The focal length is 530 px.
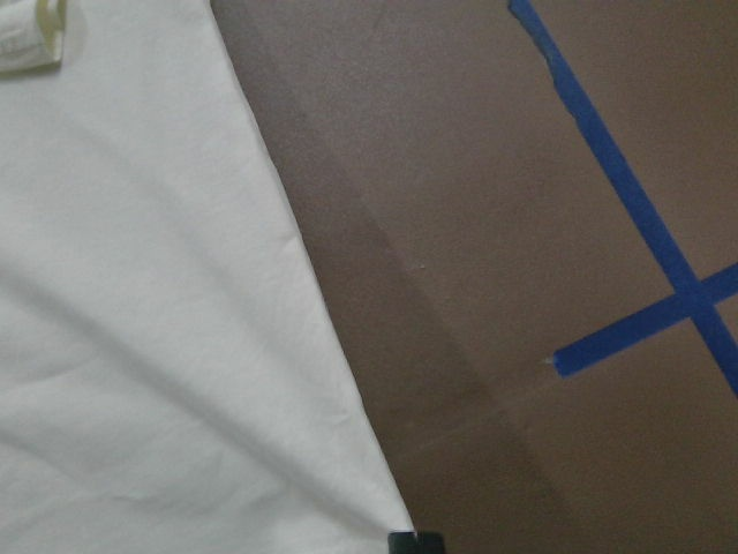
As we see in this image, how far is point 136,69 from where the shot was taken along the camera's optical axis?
231mm

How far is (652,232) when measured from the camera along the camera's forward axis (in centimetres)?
20.6

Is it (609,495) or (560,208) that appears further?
(560,208)

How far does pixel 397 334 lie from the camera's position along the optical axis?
0.203 m

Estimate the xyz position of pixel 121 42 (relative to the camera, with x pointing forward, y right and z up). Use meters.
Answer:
(0.234, -0.109, 0.102)

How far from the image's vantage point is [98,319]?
0.206m

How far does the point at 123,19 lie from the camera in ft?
0.777

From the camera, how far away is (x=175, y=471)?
0.194m

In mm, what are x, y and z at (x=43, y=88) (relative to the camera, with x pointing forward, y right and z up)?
(228, -141, 80)

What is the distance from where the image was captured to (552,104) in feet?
0.720

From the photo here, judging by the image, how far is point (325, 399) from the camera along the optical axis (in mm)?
191

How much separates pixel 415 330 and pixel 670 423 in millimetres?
97

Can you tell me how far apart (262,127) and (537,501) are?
18.0cm

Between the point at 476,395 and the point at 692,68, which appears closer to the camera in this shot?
the point at 476,395

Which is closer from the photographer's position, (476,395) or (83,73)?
(476,395)

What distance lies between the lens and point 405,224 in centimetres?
21.2

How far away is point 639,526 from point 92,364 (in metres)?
0.207

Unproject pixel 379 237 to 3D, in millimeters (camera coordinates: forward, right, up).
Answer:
(211, 4, 15)

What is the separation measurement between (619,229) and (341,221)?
0.109 meters

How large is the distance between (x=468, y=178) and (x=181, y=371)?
0.440ft

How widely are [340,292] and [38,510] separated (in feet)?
0.446
